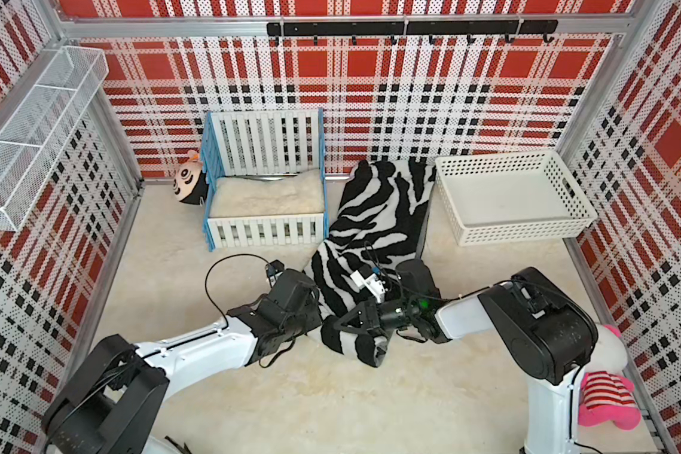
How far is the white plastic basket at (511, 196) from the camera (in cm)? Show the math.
Real span ≈ 36.4 cm
Opposite edges: (440, 201), (582, 192)
Span in the image = sqrt((582 - 440)^2 + (201 - 192)^2) = 142 px
Focal length ≈ 440 px
Distance = focal length * real span / span in the image = 440 * 36.4 / 142 = 112.8 cm
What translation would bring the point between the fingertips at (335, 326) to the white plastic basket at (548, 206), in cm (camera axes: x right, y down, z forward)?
58.2, -26.0, 27.4
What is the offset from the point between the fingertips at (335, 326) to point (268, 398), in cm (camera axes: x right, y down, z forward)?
-13.1, 12.8, -4.8
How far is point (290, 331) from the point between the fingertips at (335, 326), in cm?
19.7
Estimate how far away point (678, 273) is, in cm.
82.9
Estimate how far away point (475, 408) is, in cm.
85.0
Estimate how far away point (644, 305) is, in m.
0.916
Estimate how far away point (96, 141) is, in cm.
110.2
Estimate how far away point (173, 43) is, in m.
0.966
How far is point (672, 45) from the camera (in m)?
0.841
